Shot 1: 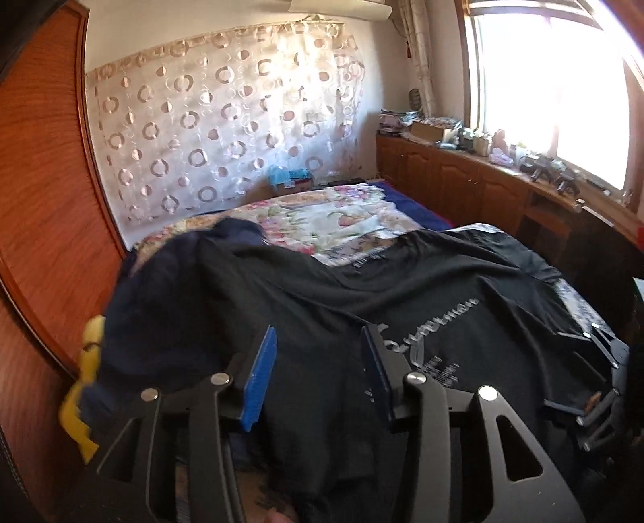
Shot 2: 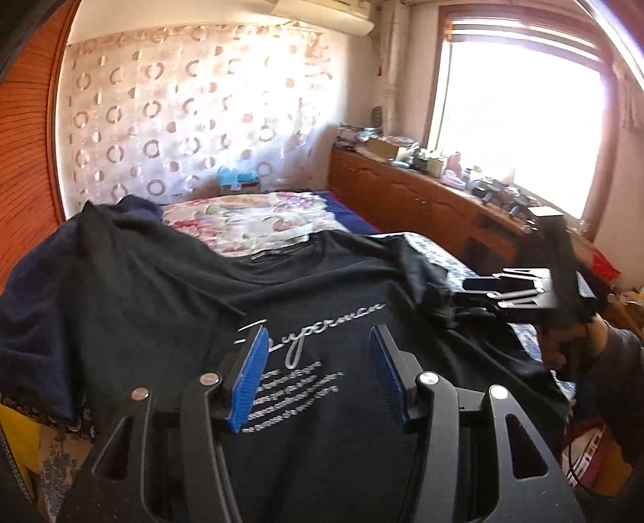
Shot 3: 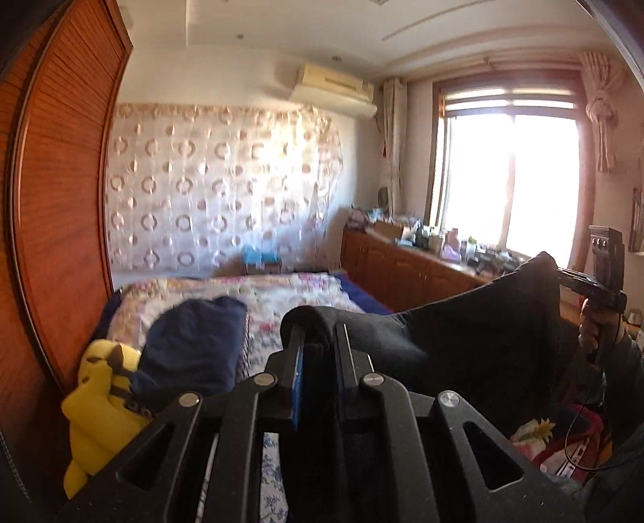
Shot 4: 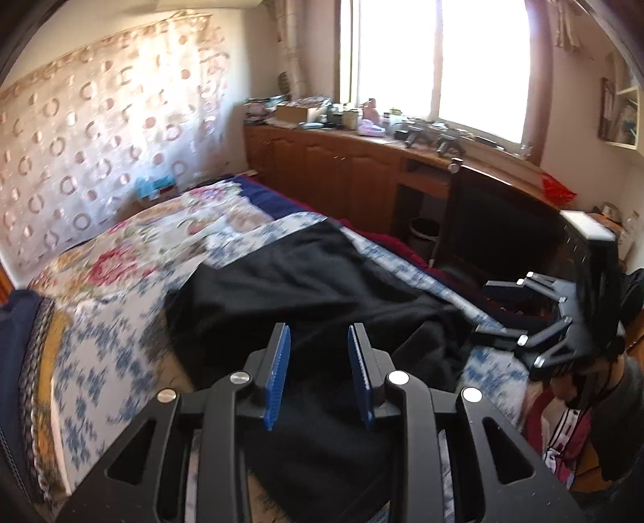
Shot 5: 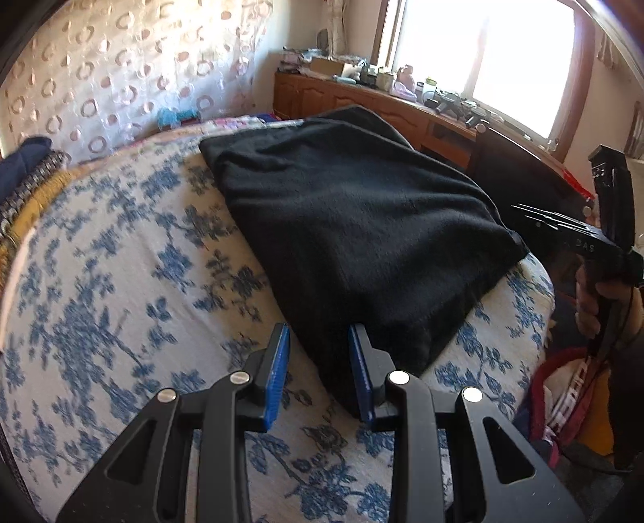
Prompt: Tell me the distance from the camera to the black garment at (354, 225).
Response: 148 mm

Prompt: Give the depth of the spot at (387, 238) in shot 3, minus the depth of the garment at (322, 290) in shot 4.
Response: 1787 mm

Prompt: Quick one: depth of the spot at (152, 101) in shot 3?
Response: 1337 mm

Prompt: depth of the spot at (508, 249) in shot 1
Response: 384 mm

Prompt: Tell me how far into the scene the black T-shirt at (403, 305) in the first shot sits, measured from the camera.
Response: 302 mm

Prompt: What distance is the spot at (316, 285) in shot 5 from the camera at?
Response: 128 mm

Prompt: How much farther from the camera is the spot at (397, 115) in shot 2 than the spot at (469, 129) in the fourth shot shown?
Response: 652 mm

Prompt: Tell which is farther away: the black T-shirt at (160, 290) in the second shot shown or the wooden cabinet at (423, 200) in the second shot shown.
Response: the wooden cabinet

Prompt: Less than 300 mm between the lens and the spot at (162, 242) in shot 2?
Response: yes

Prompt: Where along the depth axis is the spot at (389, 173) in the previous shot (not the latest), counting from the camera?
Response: 1195 mm

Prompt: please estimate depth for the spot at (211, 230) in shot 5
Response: 178 mm

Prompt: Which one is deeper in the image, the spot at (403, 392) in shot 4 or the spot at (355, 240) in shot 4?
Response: the spot at (355, 240) in shot 4

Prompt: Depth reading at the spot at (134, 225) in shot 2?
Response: 199 mm

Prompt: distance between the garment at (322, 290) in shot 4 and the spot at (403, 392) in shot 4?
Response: 217 mm

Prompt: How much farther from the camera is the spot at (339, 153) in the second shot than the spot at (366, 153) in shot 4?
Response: 823 mm

